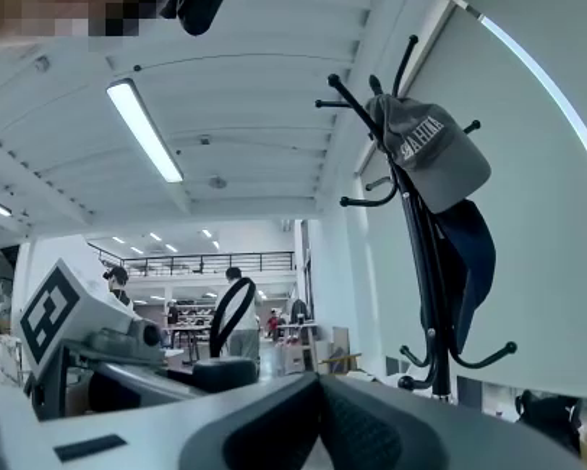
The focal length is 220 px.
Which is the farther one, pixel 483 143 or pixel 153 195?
pixel 153 195

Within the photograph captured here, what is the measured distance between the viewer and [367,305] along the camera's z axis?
68.52 inches

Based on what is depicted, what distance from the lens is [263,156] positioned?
244.7cm

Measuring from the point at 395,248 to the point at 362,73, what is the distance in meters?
1.34

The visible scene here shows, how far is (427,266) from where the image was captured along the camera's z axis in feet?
1.04

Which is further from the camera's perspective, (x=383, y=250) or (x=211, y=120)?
(x=211, y=120)

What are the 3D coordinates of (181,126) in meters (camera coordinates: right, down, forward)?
(-1.055, -1.025, 1.931)

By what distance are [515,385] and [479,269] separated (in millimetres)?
777

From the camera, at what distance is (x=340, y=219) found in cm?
219.7

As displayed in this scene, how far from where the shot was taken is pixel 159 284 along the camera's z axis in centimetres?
374.8

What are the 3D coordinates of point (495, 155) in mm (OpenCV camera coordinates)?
(804, -368, 667)

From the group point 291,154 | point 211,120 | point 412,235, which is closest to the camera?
point 412,235

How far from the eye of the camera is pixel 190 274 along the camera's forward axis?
3.73m

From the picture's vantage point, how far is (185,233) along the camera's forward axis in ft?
12.22

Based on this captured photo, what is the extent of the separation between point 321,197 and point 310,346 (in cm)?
202.5

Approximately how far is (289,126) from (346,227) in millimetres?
1123

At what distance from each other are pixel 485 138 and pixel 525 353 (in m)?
0.90

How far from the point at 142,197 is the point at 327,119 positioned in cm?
253.9

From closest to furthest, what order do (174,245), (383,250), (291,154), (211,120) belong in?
(383,250) < (211,120) < (291,154) < (174,245)

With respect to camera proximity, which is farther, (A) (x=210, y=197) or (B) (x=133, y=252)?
(B) (x=133, y=252)

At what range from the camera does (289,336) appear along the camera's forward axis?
3.00 m

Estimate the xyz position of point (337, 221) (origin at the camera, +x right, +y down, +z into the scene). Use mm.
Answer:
(466, -145, 2317)

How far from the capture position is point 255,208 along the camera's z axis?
3.11 m
